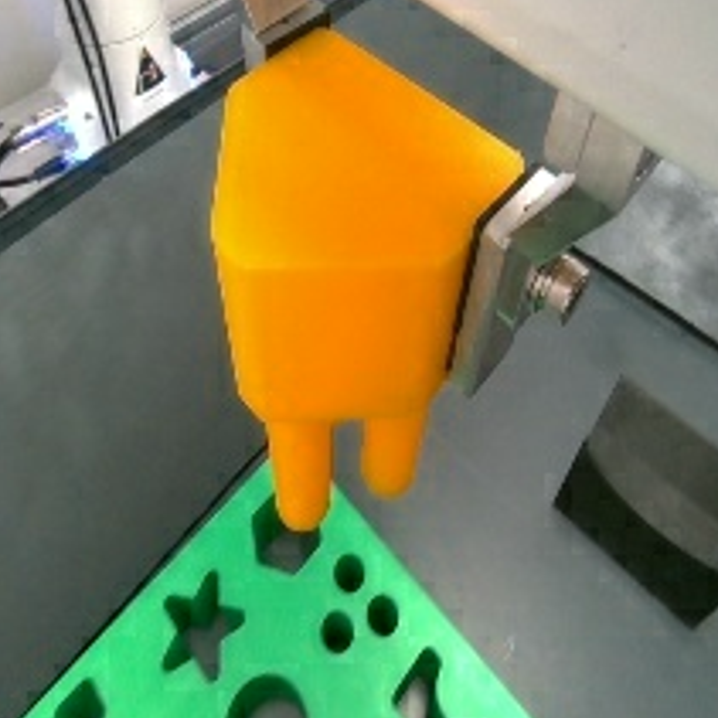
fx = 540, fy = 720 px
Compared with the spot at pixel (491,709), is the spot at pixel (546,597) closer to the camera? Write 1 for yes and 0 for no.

0

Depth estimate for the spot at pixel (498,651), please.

Its depth is about 39.7 cm.

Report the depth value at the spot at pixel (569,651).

It's roughly 39.8 cm from the lens.

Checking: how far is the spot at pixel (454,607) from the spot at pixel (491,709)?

I'd say 8.3 cm.

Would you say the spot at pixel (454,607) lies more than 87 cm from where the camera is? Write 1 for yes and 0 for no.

0

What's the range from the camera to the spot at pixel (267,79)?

Looks like 13.4 cm.

